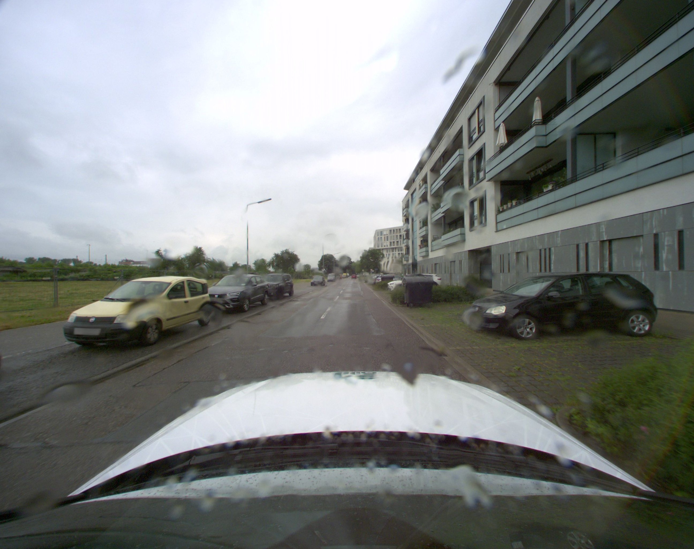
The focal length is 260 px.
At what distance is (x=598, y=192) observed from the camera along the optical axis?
1071cm

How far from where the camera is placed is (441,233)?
1322 inches

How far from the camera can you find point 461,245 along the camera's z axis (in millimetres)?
23942

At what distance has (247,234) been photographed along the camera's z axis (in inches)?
994

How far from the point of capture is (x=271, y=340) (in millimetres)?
6546

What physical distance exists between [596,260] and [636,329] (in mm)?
6365

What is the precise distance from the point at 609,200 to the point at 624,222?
111 centimetres

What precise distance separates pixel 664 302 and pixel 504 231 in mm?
9530

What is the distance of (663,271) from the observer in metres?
8.37

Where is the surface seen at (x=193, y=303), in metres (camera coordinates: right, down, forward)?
(-4.61, 0.86, 7.59)

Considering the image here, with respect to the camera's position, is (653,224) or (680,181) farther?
(653,224)

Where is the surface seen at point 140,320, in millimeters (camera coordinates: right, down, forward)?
(-4624, 1026, 5695)

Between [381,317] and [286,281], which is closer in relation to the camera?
[381,317]

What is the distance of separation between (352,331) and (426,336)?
6.56ft

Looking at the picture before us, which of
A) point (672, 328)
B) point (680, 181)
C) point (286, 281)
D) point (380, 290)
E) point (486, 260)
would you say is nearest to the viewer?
point (672, 328)

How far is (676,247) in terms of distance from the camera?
316 inches

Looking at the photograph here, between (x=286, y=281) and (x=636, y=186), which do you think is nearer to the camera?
(x=636, y=186)

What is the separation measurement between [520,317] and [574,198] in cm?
952

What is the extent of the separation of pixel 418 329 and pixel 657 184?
926cm

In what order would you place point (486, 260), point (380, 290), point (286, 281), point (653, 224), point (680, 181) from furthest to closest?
point (380, 290), point (486, 260), point (286, 281), point (653, 224), point (680, 181)

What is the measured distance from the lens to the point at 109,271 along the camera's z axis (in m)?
67.8

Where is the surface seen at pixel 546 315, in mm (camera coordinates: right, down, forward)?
(4365, 938, 5830)

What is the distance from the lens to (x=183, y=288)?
24.3 feet
